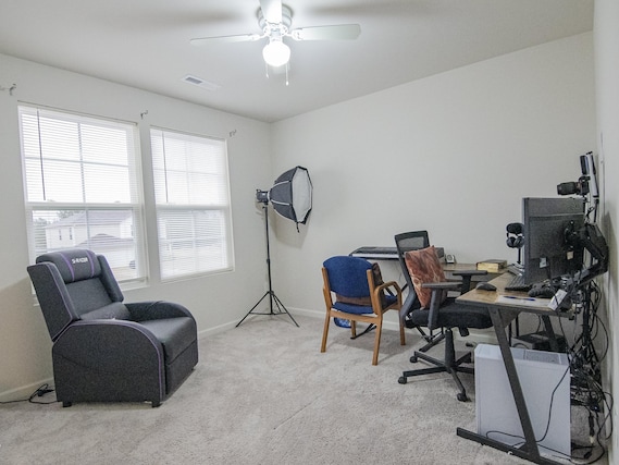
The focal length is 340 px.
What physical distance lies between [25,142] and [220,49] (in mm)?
1785

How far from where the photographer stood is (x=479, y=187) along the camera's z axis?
3.22m

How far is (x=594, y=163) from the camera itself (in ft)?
7.98

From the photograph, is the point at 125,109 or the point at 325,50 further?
the point at 125,109

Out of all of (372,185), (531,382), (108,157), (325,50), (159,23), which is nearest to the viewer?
(531,382)

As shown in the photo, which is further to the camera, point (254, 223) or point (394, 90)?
point (254, 223)

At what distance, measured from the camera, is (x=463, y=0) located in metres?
2.20

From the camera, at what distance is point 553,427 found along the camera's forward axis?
1725 millimetres

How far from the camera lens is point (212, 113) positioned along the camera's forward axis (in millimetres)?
4158

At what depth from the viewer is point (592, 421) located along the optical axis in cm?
183

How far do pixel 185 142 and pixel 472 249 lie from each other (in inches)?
132

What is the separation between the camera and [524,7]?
2289mm

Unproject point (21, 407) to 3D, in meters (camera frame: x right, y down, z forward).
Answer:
(-2.14, 1.30, 2.52)

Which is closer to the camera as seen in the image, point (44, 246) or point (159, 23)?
point (159, 23)

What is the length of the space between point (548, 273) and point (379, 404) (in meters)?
1.37

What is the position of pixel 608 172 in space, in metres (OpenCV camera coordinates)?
(1.54, -0.31, 1.71)

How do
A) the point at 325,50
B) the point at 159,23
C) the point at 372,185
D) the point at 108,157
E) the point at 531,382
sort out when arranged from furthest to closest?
1. the point at 372,185
2. the point at 108,157
3. the point at 325,50
4. the point at 159,23
5. the point at 531,382

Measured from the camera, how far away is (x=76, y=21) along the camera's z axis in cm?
227

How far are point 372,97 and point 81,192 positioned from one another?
3160 mm

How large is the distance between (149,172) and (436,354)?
11.1 ft

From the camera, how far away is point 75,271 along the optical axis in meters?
2.75

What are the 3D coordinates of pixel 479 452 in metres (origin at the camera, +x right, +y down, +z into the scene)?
(0.90, 1.17, 1.78)

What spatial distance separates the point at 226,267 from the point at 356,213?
5.86 ft
